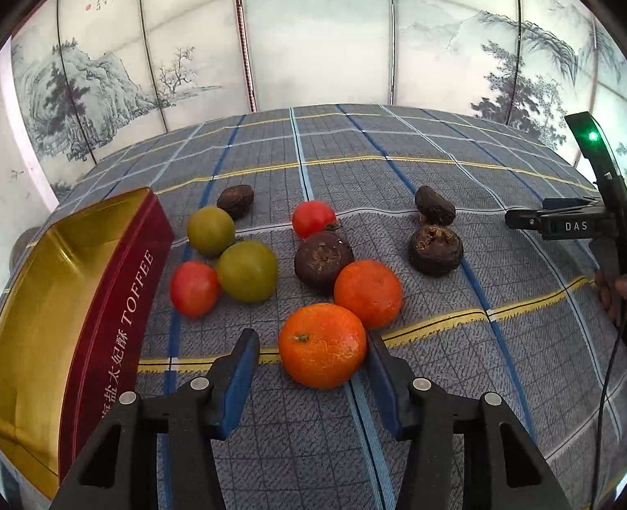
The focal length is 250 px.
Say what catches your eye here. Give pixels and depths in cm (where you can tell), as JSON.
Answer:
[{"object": "worktop", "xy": [452, 380], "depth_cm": 10.5}, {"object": "toffee tin", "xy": [62, 319]}]

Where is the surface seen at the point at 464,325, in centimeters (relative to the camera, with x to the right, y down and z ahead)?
(8.8, 3.9, 12.4)

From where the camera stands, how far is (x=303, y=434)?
97 millimetres

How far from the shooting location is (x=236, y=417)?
71mm

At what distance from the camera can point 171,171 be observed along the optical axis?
31.1cm

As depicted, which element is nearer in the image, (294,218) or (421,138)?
(294,218)

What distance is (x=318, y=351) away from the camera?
9.6 cm

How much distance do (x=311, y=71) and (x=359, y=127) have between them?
20.47 inches

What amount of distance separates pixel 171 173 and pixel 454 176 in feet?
1.211

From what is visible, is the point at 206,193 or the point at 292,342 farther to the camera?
the point at 206,193

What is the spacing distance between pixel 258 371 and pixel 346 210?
0.472ft

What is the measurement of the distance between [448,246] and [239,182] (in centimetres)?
21.5

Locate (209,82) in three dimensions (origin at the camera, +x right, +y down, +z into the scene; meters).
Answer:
(-0.376, -0.643, 0.722)

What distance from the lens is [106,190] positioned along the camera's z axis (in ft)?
1.021

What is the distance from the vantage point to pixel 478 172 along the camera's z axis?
0.889ft

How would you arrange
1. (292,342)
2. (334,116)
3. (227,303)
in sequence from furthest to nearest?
(334,116), (227,303), (292,342)

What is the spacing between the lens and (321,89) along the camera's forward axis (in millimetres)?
737

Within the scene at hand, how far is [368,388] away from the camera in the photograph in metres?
0.112
